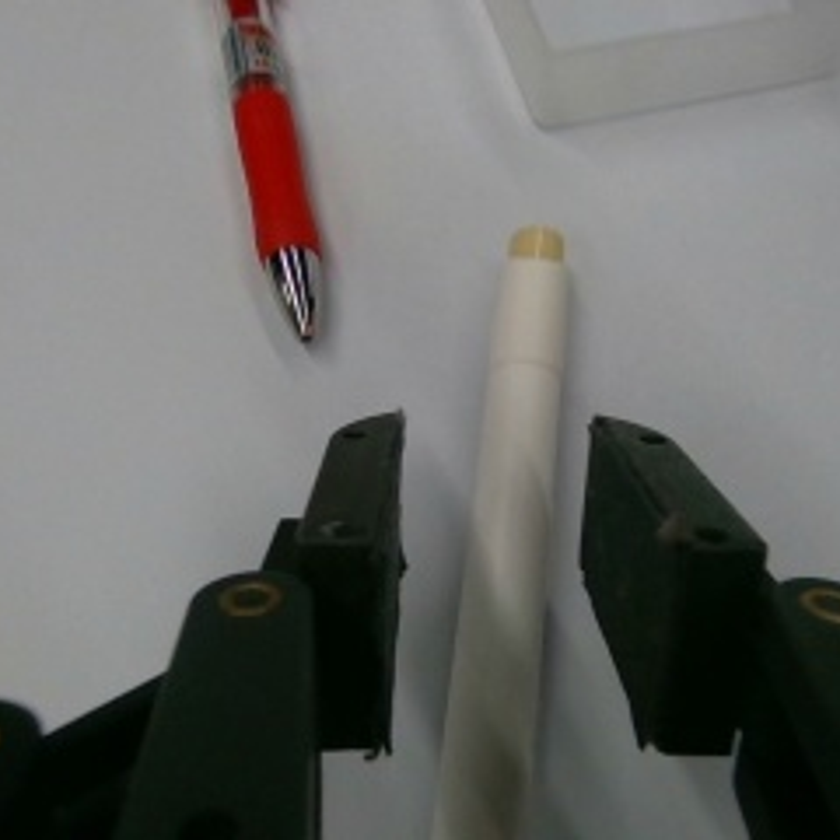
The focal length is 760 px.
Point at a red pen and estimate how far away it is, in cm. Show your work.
Location: (267, 148)
Endpoints: (245, 175), (303, 163)
Span in the image = √((303 − 245)² + (175 − 163)²) = 59 px
Real span ≈ 1.1 cm
Distance = focal length × real span ÷ span in the image = 760 × 1.1 ÷ 59 = 14.2 cm
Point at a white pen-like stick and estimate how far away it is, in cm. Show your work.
Location: (519, 435)
Endpoints: (471, 531), (547, 540)
Span in the image = √((547 − 471)² + (540 − 531)²) = 77 px
Real span ≈ 1.2 cm
Distance = focal length × real span ÷ span in the image = 760 × 1.2 ÷ 77 = 11.8 cm
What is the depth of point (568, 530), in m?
0.13
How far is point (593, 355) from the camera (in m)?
0.14
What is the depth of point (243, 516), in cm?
12.7
